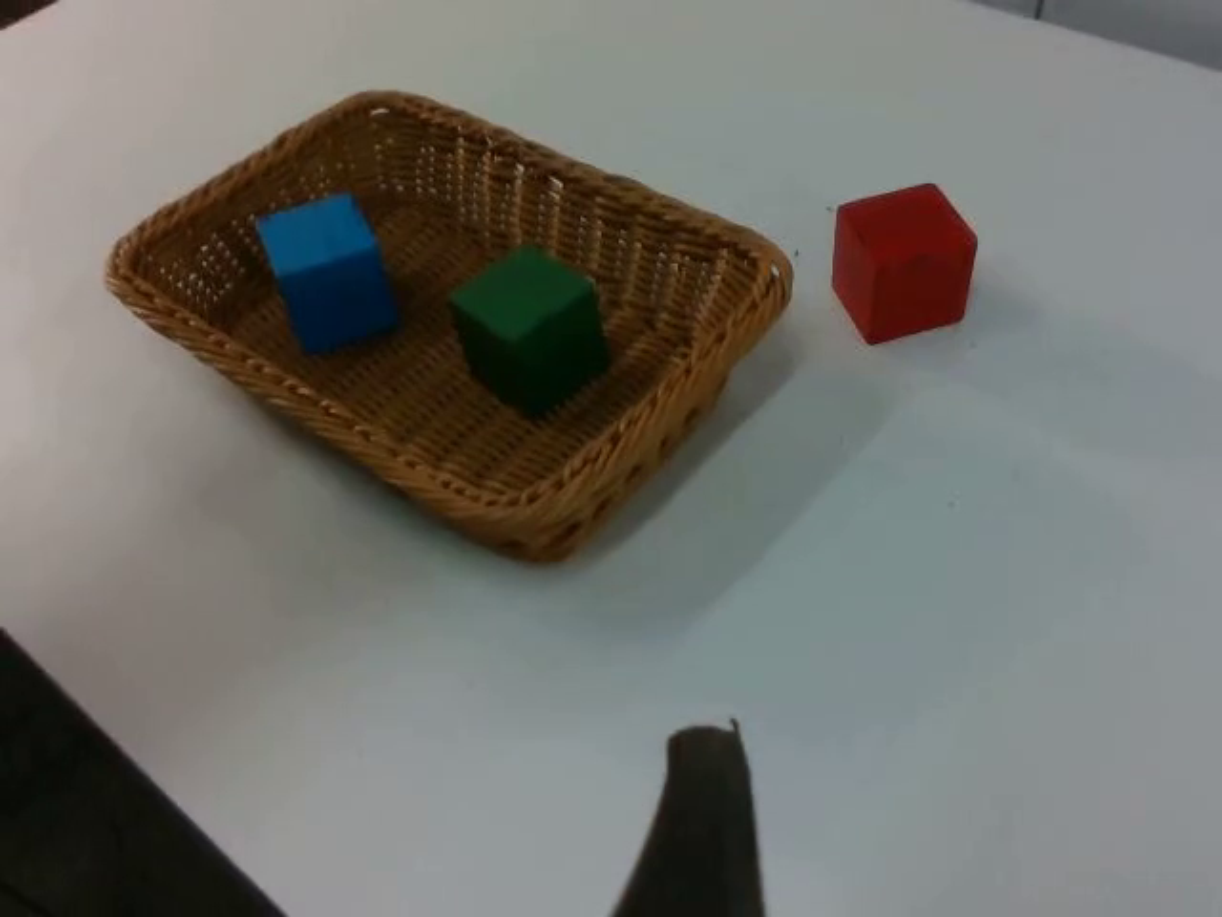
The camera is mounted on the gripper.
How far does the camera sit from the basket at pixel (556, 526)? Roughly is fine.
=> It's about 46 cm away.
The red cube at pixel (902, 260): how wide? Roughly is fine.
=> About 7 cm, judging by the image.
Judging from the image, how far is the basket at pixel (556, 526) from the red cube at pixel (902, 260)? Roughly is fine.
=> approx 20 cm
